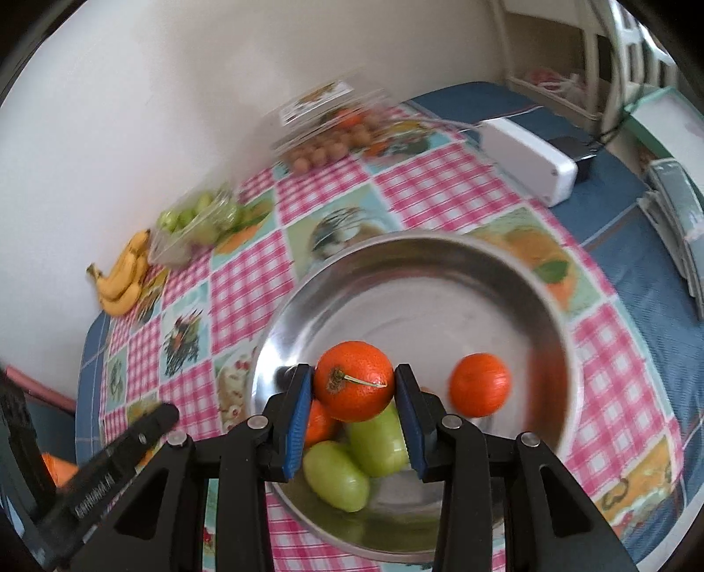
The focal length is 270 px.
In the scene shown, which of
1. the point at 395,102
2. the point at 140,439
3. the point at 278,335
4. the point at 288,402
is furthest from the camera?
the point at 395,102

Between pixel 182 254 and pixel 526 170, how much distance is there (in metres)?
0.462

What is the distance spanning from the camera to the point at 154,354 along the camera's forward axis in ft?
1.060

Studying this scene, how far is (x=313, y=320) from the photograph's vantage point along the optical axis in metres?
0.228

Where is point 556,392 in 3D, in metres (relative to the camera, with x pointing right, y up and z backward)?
(0.127, -0.055, -0.124)

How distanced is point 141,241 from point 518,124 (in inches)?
26.98

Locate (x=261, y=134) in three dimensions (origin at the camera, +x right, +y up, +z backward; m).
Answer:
(-0.153, 0.288, -0.379)

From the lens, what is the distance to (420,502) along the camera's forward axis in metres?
0.141

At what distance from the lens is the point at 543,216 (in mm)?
197

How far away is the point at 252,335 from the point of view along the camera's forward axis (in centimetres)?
26.2

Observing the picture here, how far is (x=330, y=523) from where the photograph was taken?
13.4 centimetres

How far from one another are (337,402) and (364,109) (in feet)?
1.089

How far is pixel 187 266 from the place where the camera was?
383mm

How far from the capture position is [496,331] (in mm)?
174

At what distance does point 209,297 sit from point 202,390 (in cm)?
12.3

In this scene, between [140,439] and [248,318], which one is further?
[248,318]

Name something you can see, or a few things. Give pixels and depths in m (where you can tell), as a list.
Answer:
- orange (354,381): 0.103 m
- bowl (418,282): 0.213 m
- brown fruit box (330,132)
- white box (528,163): 0.193 m
- green fruit tub (198,225): 0.327 m

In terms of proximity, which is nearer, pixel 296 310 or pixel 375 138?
pixel 296 310
